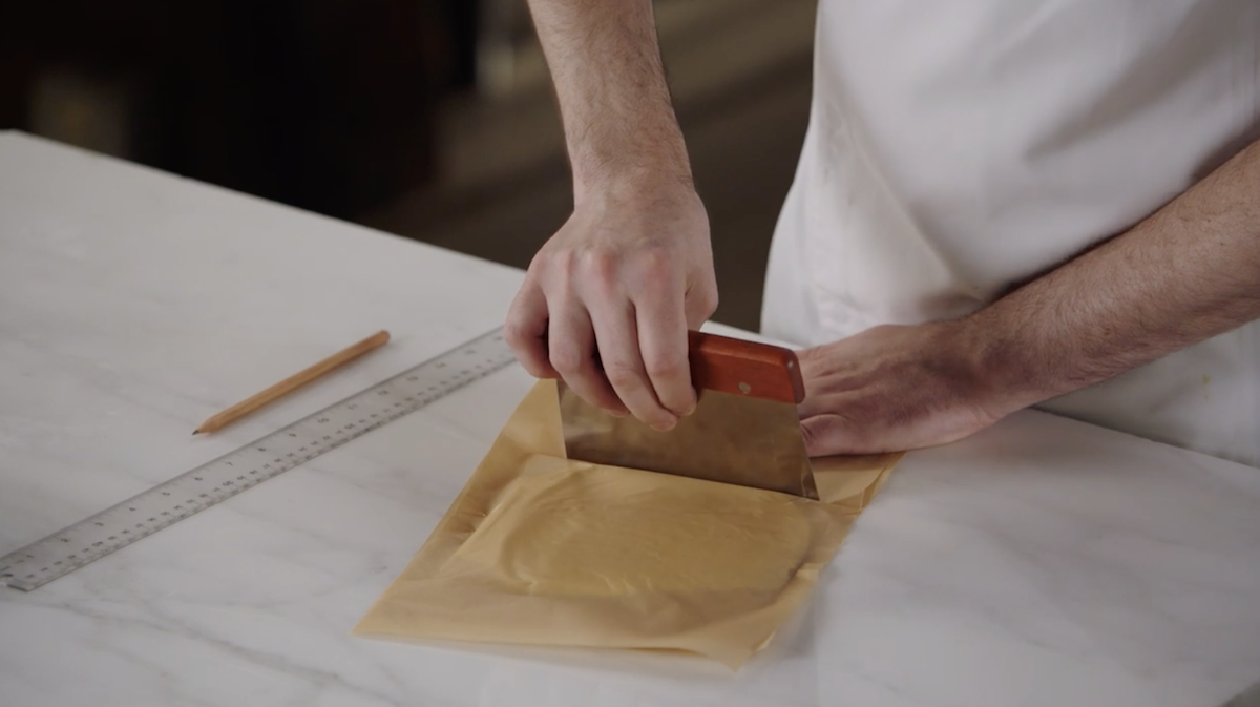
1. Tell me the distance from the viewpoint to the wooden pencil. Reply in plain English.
Seen from the camera, the wooden pencil lies at a depth of 1.102 m.
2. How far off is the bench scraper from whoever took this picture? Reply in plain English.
The distance from the camera to the bench scraper is 0.989 m.
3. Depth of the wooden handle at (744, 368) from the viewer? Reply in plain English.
The z-distance from the camera to the wooden handle at (744, 368) is 0.940 m.
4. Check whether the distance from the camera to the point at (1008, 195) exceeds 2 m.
No.
